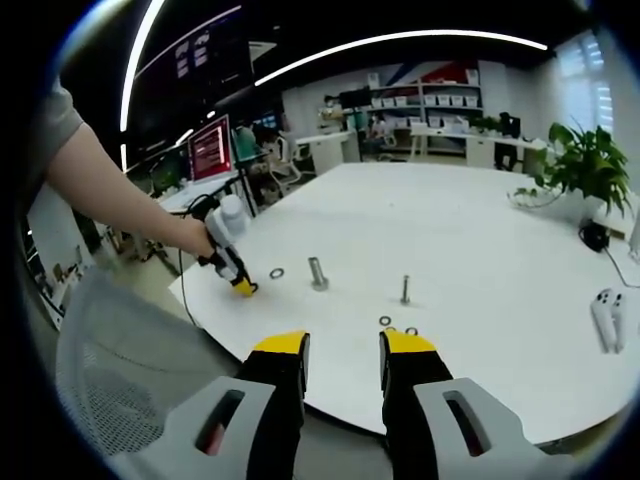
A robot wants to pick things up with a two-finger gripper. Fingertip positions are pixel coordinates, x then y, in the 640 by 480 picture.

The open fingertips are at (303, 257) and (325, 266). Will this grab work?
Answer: No

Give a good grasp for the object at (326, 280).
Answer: [[305, 266], [330, 276]]

